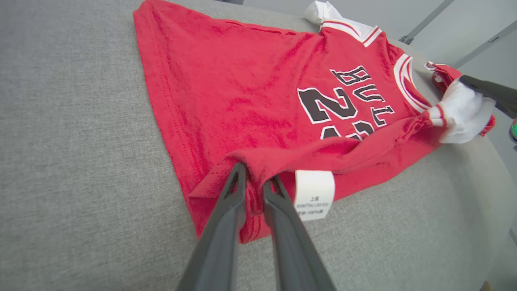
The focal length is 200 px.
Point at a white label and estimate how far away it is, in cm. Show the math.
Location: (315, 181)
Endpoints: (313, 219), (315, 170)
Apparent size = √((315 − 313)² + (219 − 170)²) = 49 px
Physical size ≈ 3.0 cm
Distance = focal length × physical size / apparent size = 200 × 3.0 / 49 = 12.2 cm
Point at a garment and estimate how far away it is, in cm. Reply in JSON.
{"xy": [282, 100], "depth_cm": 20.2}
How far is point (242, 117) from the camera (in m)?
0.175
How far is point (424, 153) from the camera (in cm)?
26.6
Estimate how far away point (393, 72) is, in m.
0.330
